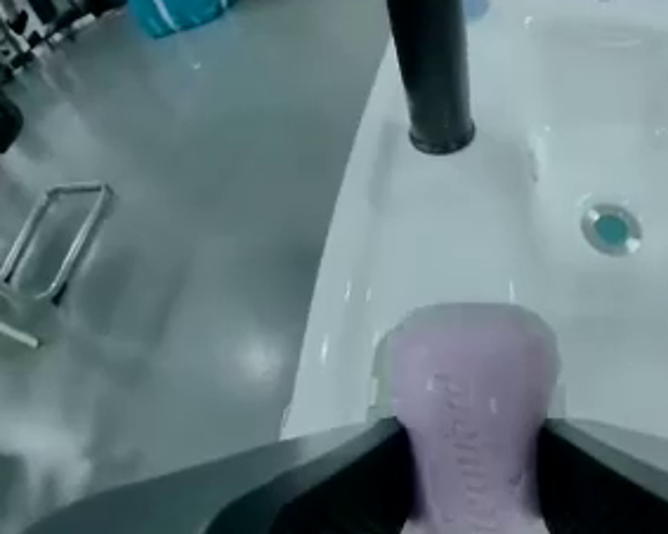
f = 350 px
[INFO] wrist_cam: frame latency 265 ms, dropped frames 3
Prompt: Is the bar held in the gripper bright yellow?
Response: No, it's pale purple.

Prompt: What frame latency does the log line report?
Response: 265 ms

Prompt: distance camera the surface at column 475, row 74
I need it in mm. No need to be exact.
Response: 240

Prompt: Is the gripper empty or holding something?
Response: The gripper is holding an object between its jaws.

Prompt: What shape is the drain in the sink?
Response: The drain is round.

